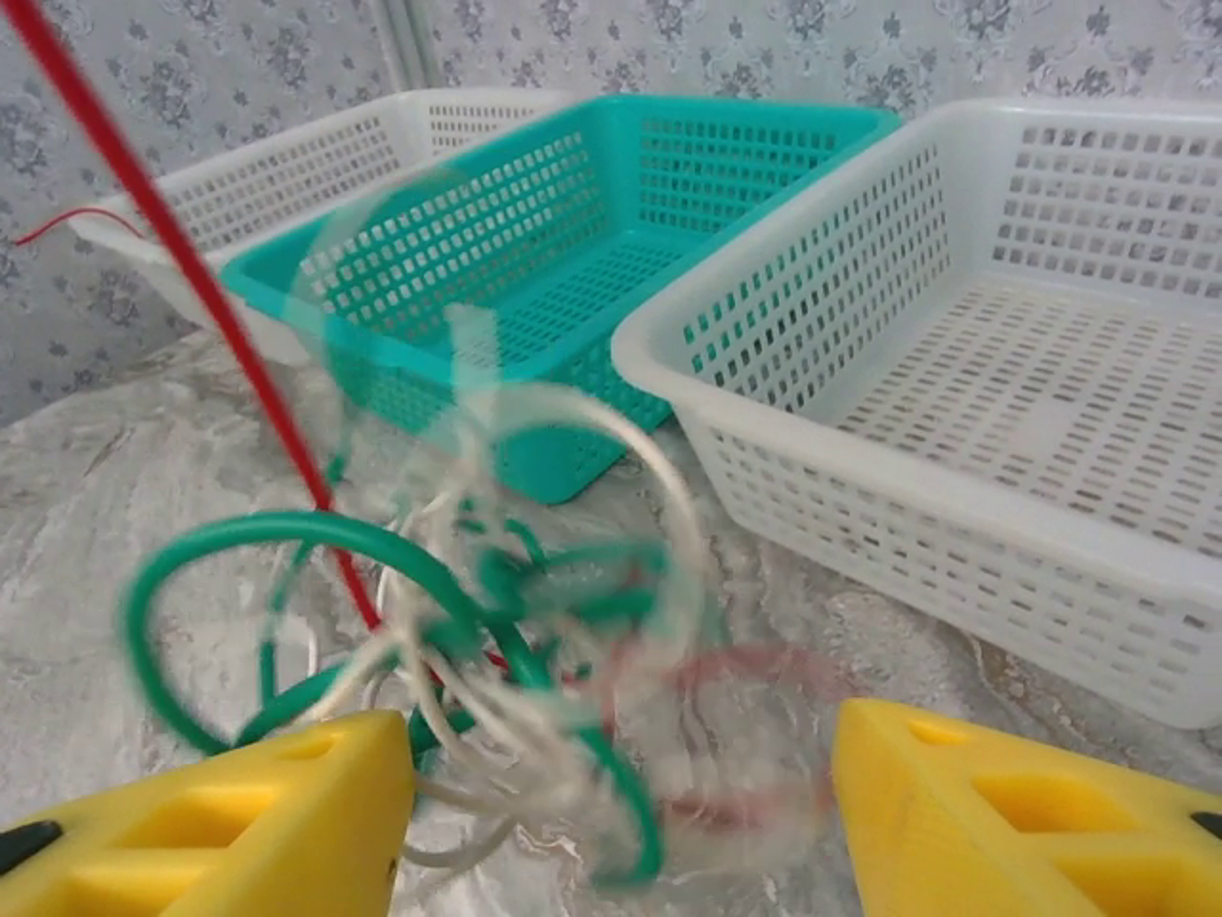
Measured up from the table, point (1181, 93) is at 11 centimetres.
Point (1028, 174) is 7 centimetres above the table.
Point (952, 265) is 2 centimetres above the table.
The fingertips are 17 centimetres off the table.
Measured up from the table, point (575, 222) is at 3 centimetres.
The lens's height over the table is 25 centimetres.
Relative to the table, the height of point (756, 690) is 0 centimetres.
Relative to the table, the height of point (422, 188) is 10 centimetres.
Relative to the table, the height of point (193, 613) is 0 centimetres.
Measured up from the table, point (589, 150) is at 7 centimetres.
